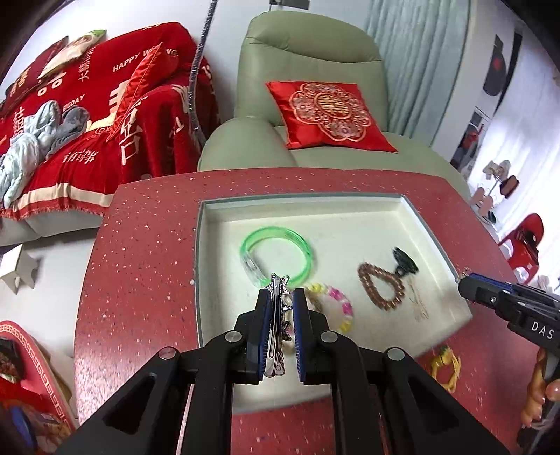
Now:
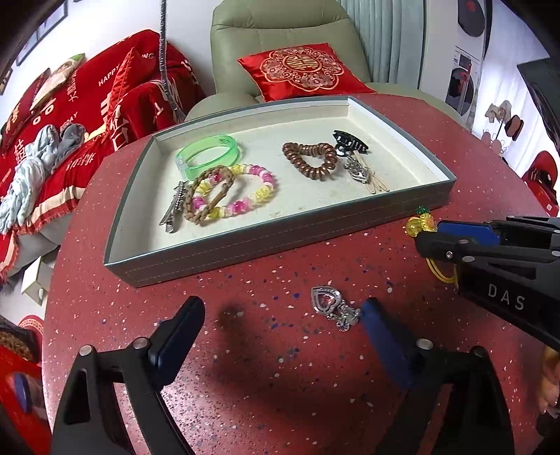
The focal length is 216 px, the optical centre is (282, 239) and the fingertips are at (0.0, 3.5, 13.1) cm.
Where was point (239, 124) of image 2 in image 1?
[298, 209]
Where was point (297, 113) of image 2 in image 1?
[352, 206]
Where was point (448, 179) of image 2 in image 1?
[469, 316]
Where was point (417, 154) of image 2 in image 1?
[450, 279]
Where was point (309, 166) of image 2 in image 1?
[381, 297]
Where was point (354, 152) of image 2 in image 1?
[408, 275]
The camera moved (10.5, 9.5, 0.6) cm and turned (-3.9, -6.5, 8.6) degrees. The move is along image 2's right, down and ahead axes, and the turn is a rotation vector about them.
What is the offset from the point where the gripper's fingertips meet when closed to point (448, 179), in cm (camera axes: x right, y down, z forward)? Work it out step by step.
Match in image 1: (469, 316)
Lens distortion: too large to triangulate
Depth ≈ 14.9 cm
Right of the camera ≈ 15.2 cm
Down from the camera ≈ -5.5 cm
Offset = (right, down, depth) - fingertips = (15.2, -5.5, 14.9) - (0.0, 3.5, 13.1) = (15.2, -9.0, 1.8) cm
Would closing now pinch that exact spot? no
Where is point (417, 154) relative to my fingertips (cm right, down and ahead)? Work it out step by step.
Match in image 1: (450, 279)
Lens distortion: too large to triangulate
Depth ≈ 18.1 cm
Right of the camera ≈ 14.1 cm
Down from the camera ≈ -8.9 cm
Offset = (right, down, depth) - fingertips = (14.1, -8.9, 18.1) - (0.0, 3.5, 13.1) = (14.1, -12.4, 5.0) cm
Would closing now pinch that exact spot? no
